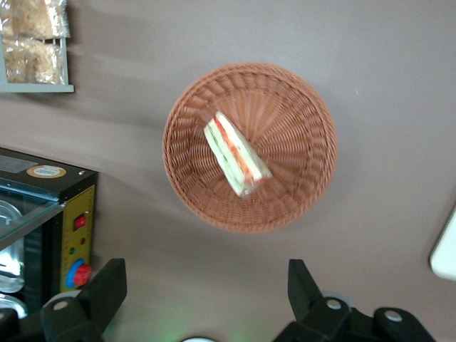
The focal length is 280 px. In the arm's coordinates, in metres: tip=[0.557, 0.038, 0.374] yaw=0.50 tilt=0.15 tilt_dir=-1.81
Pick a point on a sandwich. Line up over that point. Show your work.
Sandwich: pixel (236, 154)
Going straight down, the gripper lands at: (238, 161)
Gap right in the picture ≈ -0.002 m
Gap up in the picture ≈ 0.009 m
Picture right, in the arm's axes = (cos(yaw), sin(yaw)) = (cos(0.50), sin(0.50)) = (0.878, 0.479)
Picture up, in the arm's axes = (-sin(yaw), cos(yaw)) = (-0.479, 0.878)
Move = gap right × picture right + gap up × picture up = -0.002 × (0.878, 0.479) + 0.009 × (-0.479, 0.878) = (-0.006, 0.007) m
New position = tip + move = (0.557, 0.038) + (-0.006, 0.007) = (0.551, 0.045) m
Distance to move = √((-0.006)² + 0.007²) = 0.009 m
Lined up to begin with (within 0.02 m)? 0.009 < 0.02, so yes
